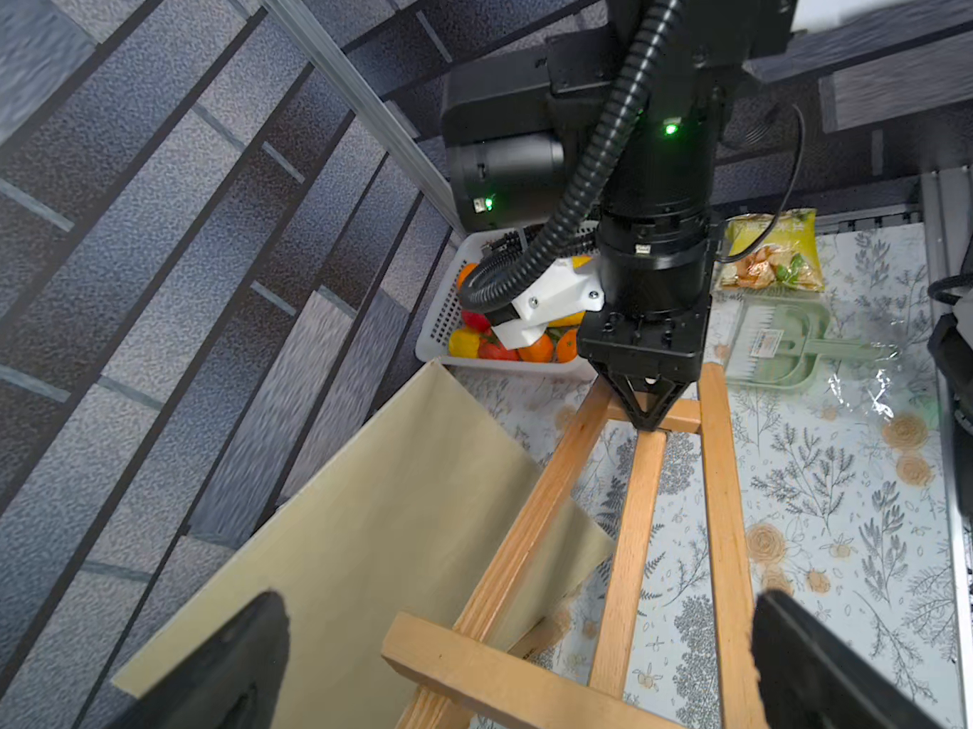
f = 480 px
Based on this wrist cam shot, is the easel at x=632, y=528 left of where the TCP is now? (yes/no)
No

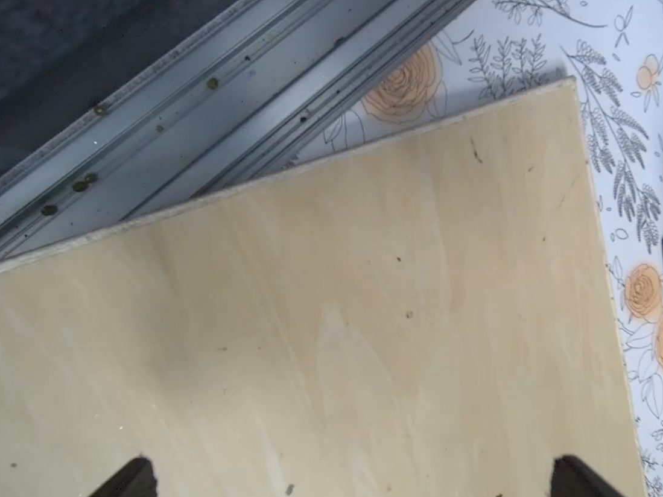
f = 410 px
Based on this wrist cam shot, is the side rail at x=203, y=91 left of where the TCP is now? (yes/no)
Yes

